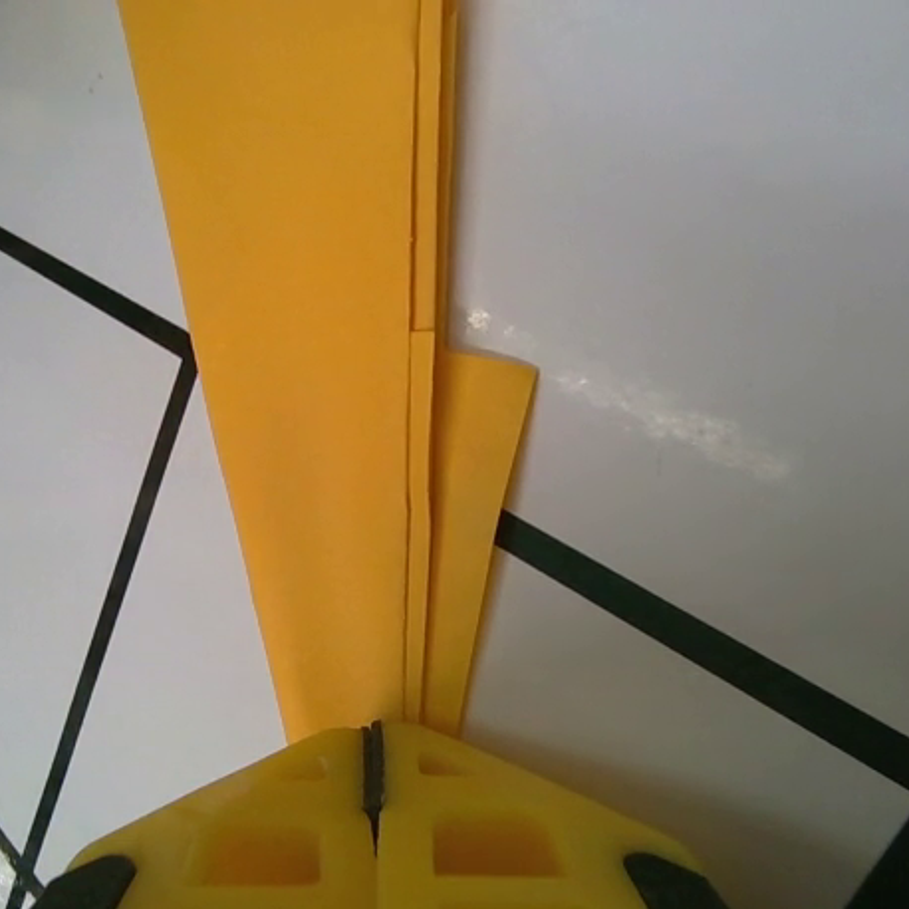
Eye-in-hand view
**How far to the side of the end effector does the orange-yellow paper sheet located at [302, 114] lie in centimetres?**
left by 0.9 cm

**Need the vertical delta between the gripper's pointing axis and the orange-yellow paper sheet located at [302, 114] in tool coordinates.
a: up by 7.0 cm b: down by 7.0 cm**
a

**How far forward until the jaws are level with the orange-yellow paper sheet located at [302, 114]?
a: 3.9 cm b: 1.8 cm**
a

